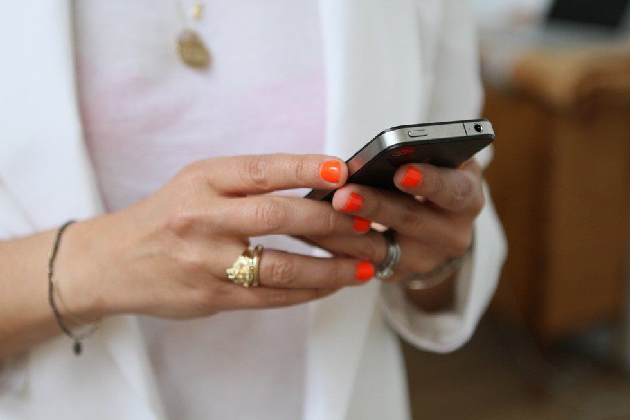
Measured from the camera, is the black bracelet at pixel [51, 297] farther than the black smartphone at pixel [414, 150]? Reply YES or NO.
YES
State how much farther from the camera the gold pendant at pixel [192, 49] is than the gold ring at pixel [245, 267].
approximately 67 mm
Estimate the camera's range to the surface at [331, 319].
approximately 489 mm
For this image, determine the depth of the stacked silver ring at pixel [389, 256].
approximately 441 mm
Along the viewing direction, how far away is the surface at [424, 130]?
approximately 362 mm
Depth to the surface at [411, 210], please.
approximately 416 mm
Compute the depth of the surface at [126, 289] in camera coordinates.
approximately 428 mm
